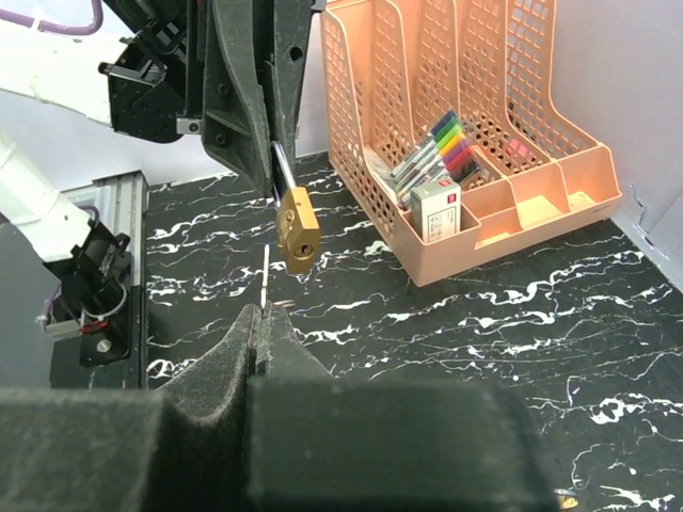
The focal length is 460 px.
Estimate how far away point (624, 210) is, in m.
0.673
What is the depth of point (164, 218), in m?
0.805
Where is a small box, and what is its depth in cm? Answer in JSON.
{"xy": [438, 194], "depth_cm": 57.5}
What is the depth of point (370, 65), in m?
0.728
